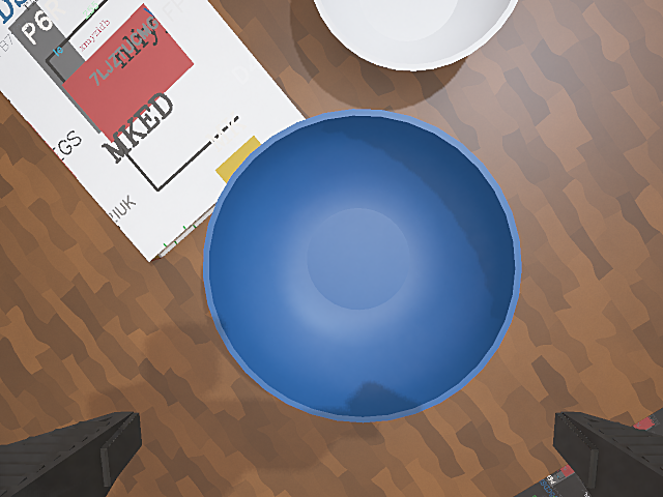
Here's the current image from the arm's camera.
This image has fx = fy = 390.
The distance of the bowl near (362,265) from the book near (141,104) is about 15.5 cm.
Between the spot at pixel (4,204) and the spot at pixel (470,335), the distance is 29.2 cm.
Relative to the camera, the spot at pixel (189,278) sits at a depth of 24.7 cm.
In camera coordinates, the bowl near (362,265) has a depth of 23.5 cm.
From where the picture was taken, the book near (141,104) is about 22.1 cm away.
